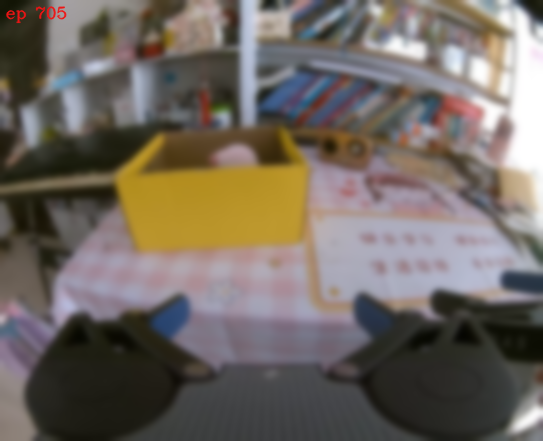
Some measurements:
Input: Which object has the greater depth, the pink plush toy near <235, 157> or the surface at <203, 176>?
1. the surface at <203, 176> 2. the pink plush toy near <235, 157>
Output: 2
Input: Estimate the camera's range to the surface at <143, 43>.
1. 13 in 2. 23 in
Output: 2
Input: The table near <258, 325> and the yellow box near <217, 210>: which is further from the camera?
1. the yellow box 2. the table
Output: 1
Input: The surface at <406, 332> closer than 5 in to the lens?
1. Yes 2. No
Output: 1
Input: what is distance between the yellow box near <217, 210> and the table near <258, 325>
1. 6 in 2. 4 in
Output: 1
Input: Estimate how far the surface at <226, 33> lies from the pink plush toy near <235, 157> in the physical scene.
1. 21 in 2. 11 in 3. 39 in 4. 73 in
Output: 1
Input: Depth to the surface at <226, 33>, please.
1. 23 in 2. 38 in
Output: 1
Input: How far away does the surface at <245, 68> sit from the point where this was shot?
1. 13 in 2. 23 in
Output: 2
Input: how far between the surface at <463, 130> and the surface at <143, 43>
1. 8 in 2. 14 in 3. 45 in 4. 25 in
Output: 3
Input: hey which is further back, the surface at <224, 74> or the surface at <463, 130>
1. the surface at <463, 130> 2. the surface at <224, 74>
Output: 2
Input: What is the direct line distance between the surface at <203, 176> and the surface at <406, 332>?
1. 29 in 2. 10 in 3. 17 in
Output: 2
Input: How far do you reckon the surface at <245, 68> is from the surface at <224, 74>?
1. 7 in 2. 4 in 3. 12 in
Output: 3
